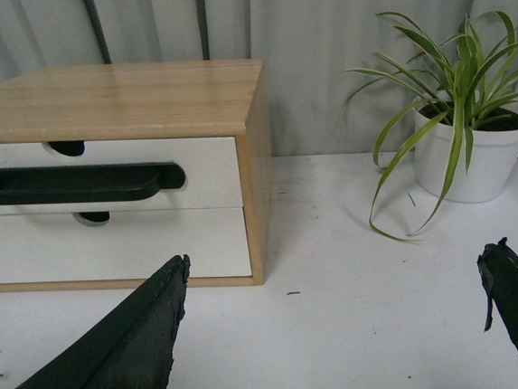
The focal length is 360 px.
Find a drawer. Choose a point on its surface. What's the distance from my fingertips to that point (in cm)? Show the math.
Where the fingertips would meet: pixel (317, 257), depth ~ 10.0 cm
Drawer: pixel (52, 248), depth ~ 40.8 cm
Forward = object depth - fingertip depth = 40.8 - 10.0 = 30.8 cm
Right of the fingertips ~ -27.9 cm
Down from the fingertips ~ 6.0 cm
Total distance = sqrt(forward**2 + right**2 + down**2) = sqrt(30.8**2 + (-27.9)**2 + 6.0**2) = 42.0 cm
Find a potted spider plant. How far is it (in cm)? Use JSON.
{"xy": [485, 135], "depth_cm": 49.6}
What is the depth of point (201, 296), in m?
0.434
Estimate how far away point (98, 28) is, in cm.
58.6
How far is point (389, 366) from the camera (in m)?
0.349
